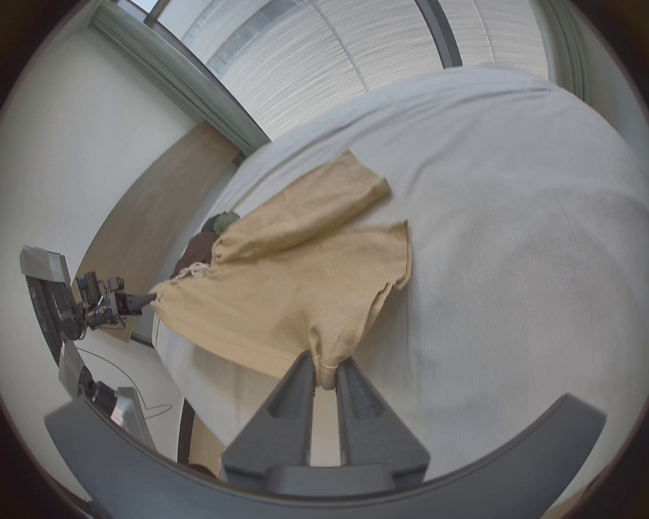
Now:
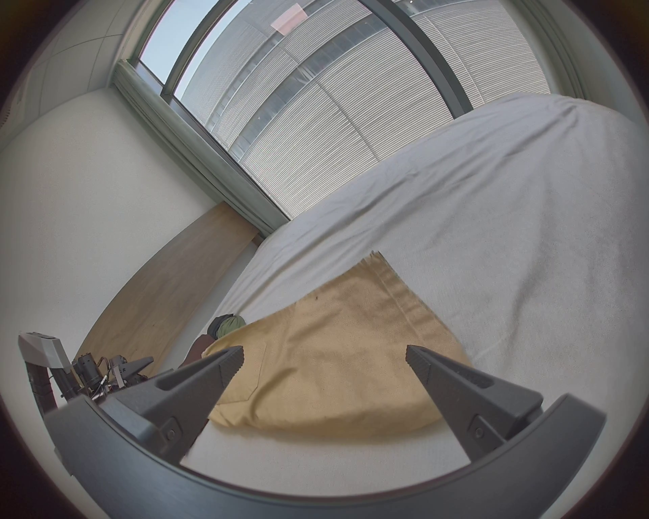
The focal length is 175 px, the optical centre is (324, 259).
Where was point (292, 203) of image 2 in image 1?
[275, 125]
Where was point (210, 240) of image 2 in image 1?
[193, 159]
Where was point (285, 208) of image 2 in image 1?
[266, 129]
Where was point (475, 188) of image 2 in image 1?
[425, 117]
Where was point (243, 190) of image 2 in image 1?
[227, 109]
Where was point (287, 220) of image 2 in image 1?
[268, 140]
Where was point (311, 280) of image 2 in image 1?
[297, 173]
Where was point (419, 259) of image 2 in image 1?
[374, 152]
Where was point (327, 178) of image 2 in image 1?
[312, 102]
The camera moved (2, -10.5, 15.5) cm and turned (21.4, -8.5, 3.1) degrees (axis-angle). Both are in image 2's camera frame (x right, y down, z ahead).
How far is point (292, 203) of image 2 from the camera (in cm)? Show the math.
Same point in image 1: (275, 125)
Lens distortion: too large to triangulate
Depth by eye ≈ 128.3 cm
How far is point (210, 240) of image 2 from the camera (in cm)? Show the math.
Same point in image 1: (193, 159)
Lens distortion: too large to triangulate
Depth by eye ≈ 105.8 cm
